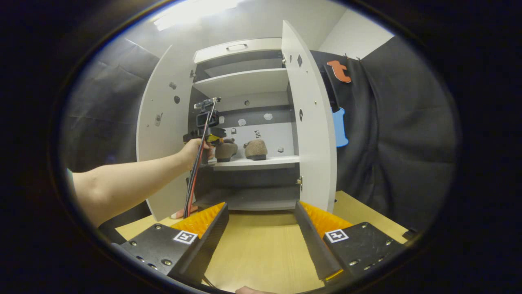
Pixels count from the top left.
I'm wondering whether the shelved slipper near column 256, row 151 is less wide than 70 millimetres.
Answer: Nope
